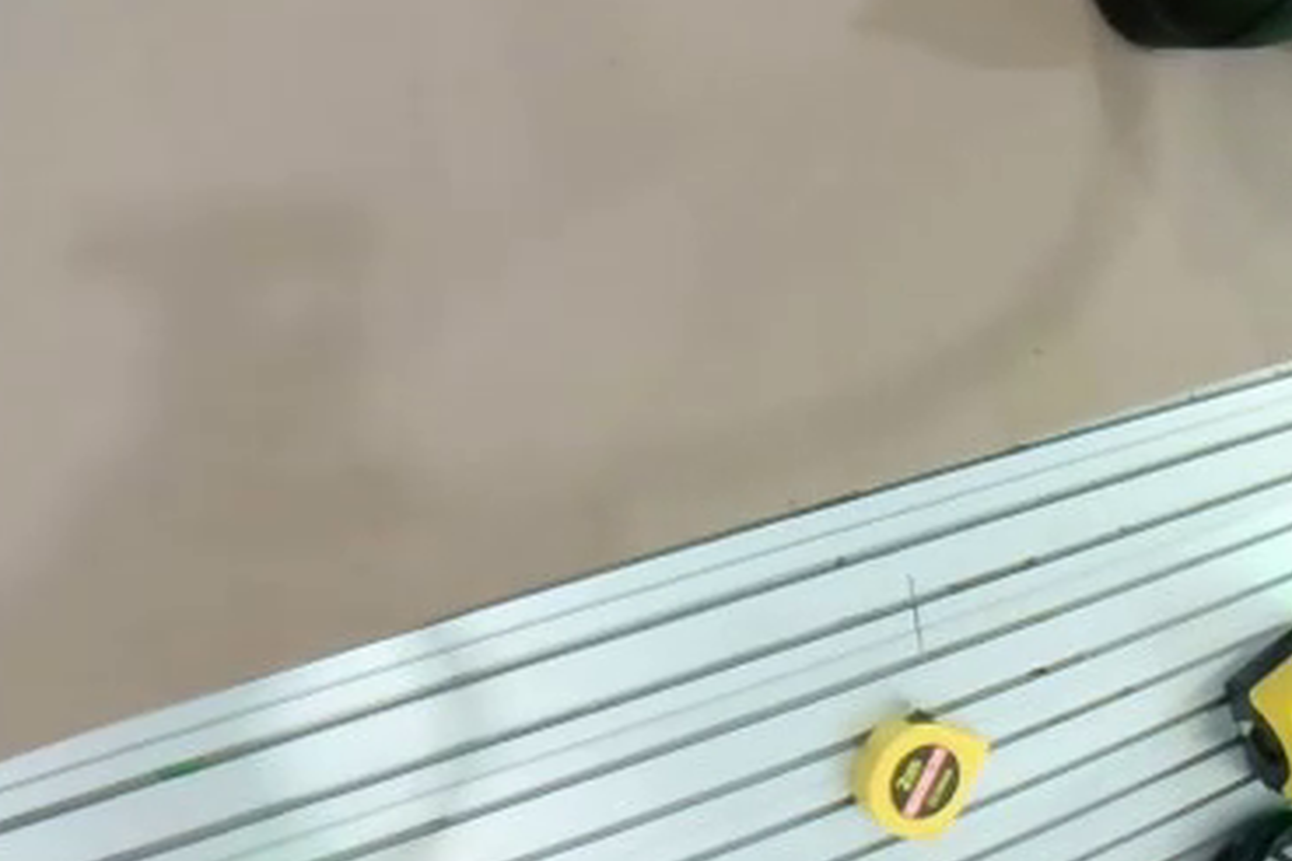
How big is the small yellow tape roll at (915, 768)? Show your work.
Physical size: about 5.8 cm
Edge pixels: (890, 832), (935, 723)
Size in pixels = sqrt((935 - 890)^2 + (832 - 723)^2) = 118 px
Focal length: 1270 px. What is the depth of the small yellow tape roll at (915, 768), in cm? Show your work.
Depth = focal length * physical size / size in pixels = 1270 * 5.8 / 118 = 62.4 cm
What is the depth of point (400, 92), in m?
0.337
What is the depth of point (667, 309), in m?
0.388
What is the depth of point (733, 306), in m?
0.396
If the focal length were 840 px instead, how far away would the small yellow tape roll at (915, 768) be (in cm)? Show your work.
Depth = focal length * physical size / size in pixels = 840 * 5.8 / 118 = 41.3 cm
